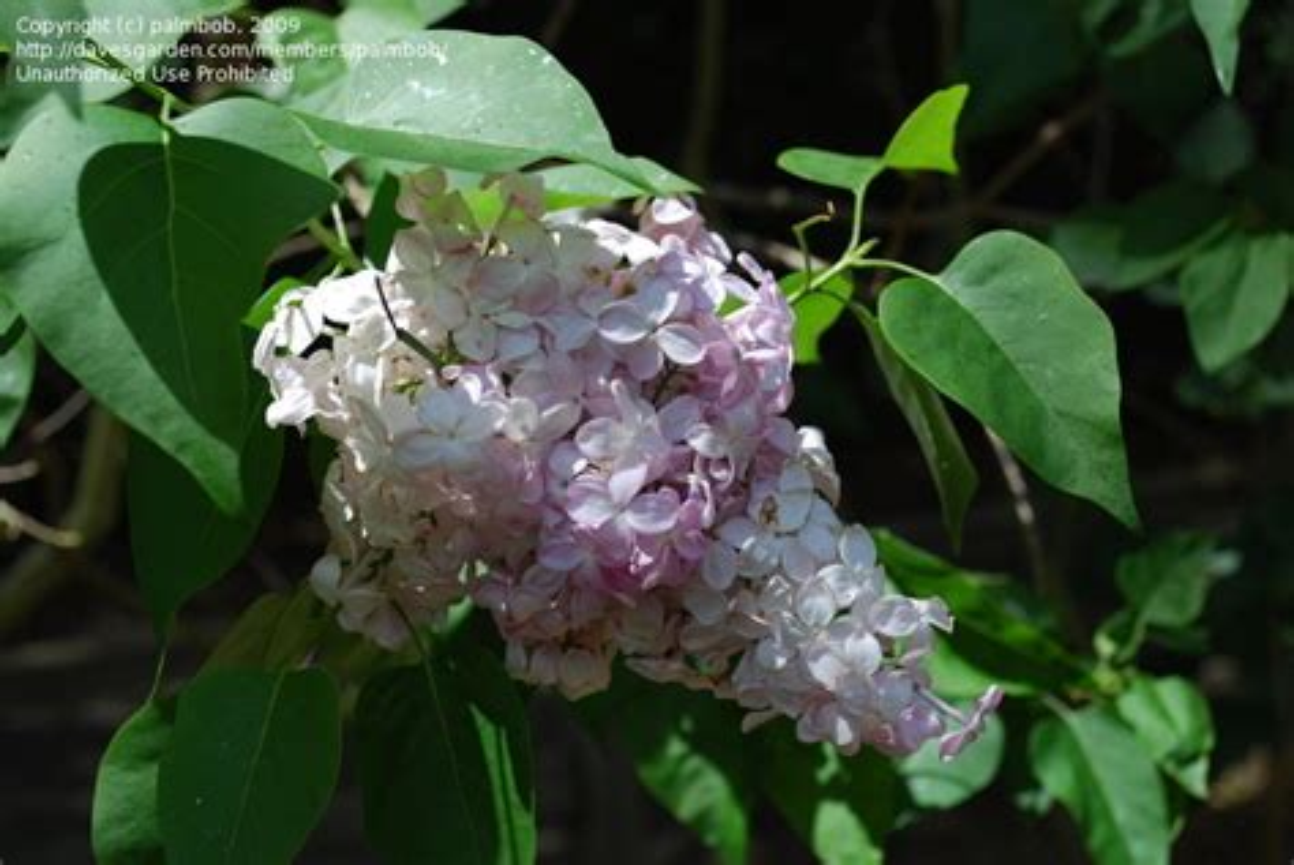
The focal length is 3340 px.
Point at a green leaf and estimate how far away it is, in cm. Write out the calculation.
Location: (465, 107)
Opposite edges: (304, 102), (601, 121)
Size in the image = √((601 − 304)² + (121 − 102)²) = 298 px
Real size ≈ 6.1 cm
Distance from the camera = focal length × real size / size in the image = 3340 × 6.1 / 298 = 68.4 cm
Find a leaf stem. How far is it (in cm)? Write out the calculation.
Location: (135, 77)
Opposite edges: (85, 39), (189, 110)
Size in the image = √((189 − 85)² + (110 − 39)²) = 126 px
Real size ≈ 2.6 cm
Distance from the camera = focal length × real size / size in the image = 3340 × 2.6 / 126 = 68.9 cm
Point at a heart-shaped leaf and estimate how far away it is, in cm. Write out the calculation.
Location: (1022, 361)
Opposite edges: (945, 268), (1137, 522)
Size in the image = √((1137 − 945)² + (522 − 268)²) = 318 px
Real size ≈ 6.8 cm
Distance from the camera = focal length × real size / size in the image = 3340 × 6.8 / 318 = 71.4 cm
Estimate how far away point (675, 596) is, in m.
0.682
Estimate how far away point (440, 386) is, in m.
0.669
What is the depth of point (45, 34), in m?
0.643
